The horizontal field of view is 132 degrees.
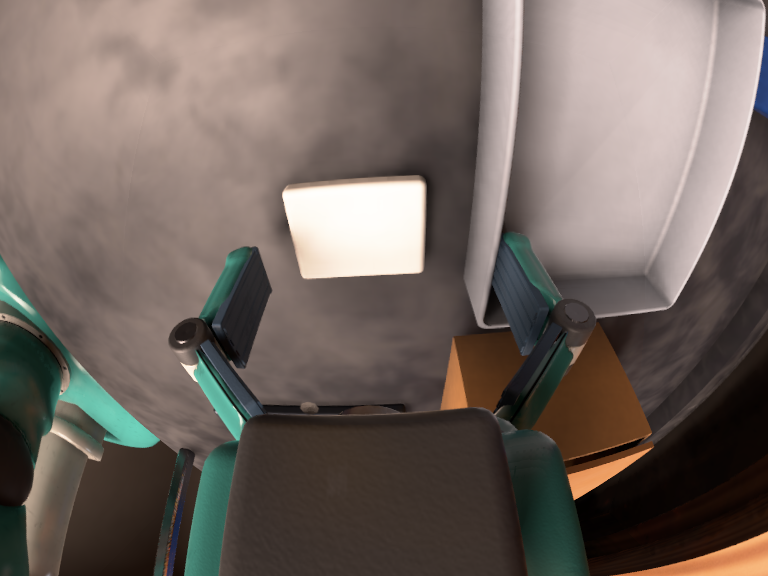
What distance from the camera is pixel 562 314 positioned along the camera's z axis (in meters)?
0.09

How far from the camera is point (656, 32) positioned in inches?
3.05

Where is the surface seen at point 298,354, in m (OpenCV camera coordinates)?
(-0.057, 0.044, 0.214)

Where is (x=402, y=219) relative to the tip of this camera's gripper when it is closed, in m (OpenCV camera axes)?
(0.010, -0.018, 0.002)

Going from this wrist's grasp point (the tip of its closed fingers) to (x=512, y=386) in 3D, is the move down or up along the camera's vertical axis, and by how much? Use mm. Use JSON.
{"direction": "down", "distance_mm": 35}

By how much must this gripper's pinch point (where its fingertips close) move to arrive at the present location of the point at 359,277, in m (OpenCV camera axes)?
(-0.010, 0.006, 0.035)

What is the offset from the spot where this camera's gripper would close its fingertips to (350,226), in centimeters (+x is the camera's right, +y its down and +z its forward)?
(-1.2, -1.5, 0.4)

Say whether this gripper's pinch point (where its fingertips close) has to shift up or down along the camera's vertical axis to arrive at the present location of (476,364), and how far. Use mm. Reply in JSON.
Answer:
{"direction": "down", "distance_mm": 56}

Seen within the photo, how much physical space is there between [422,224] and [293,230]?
0.184 feet

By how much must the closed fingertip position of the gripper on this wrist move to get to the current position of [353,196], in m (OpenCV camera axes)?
(-0.010, -0.026, -0.006)

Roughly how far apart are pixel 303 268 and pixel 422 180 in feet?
0.22

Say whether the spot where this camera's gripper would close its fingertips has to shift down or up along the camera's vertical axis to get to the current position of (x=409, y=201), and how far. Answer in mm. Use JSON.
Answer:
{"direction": "up", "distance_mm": 24}

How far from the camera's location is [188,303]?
0.18 m

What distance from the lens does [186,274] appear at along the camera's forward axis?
0.545ft

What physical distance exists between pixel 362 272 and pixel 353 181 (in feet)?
0.15

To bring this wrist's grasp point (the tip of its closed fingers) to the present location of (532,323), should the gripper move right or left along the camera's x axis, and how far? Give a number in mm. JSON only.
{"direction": "right", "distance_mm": 50}

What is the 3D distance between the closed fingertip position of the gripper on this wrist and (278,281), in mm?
65

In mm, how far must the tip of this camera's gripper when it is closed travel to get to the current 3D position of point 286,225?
49

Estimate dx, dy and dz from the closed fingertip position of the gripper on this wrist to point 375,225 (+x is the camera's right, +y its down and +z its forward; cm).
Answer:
(-0.1, -1.5, 0.4)

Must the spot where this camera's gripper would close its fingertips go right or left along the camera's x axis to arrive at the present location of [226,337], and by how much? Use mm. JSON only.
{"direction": "left", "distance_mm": 49}
